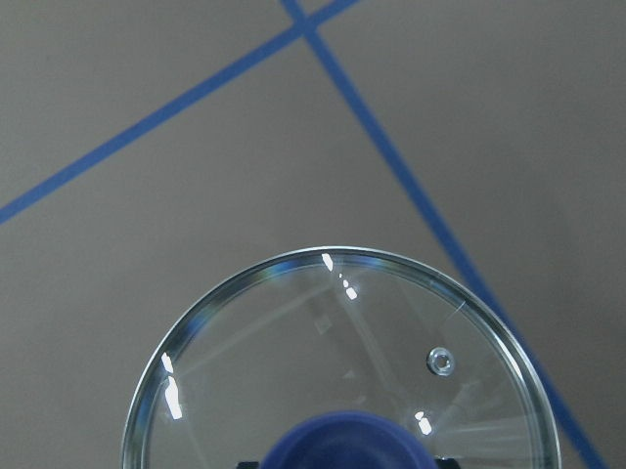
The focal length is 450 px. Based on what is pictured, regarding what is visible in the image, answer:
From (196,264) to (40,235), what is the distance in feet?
0.35

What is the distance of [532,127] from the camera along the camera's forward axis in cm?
27.1

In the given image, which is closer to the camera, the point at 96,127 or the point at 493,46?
the point at 493,46

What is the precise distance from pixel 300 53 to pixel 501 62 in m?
0.12

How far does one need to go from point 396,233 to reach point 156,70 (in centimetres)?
18.7

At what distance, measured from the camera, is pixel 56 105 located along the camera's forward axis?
30.1 centimetres

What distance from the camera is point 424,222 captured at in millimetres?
273

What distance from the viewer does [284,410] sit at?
26.4 centimetres

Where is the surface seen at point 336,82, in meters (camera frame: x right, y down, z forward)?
(0.015, -0.096, 0.282)

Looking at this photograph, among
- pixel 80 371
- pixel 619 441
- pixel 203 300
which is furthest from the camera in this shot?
pixel 80 371

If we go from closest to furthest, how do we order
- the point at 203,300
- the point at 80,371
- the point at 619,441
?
the point at 203,300 < the point at 619,441 < the point at 80,371

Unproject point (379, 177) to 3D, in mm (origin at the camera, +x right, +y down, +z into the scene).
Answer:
(40, -36, 277)

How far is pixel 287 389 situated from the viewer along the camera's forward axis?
263 mm

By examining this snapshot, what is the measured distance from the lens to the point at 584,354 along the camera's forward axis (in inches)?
10.25

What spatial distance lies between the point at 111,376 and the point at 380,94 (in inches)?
9.62

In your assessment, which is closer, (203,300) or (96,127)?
(203,300)

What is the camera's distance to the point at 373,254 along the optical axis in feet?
0.75

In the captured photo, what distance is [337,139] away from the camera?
11.04 inches

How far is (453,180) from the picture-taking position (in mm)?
273

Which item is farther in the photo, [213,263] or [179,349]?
[213,263]

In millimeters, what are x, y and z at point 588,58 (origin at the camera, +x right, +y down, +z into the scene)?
(165, -107, 270)

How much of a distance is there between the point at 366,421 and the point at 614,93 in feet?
0.83

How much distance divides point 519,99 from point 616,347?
155 millimetres
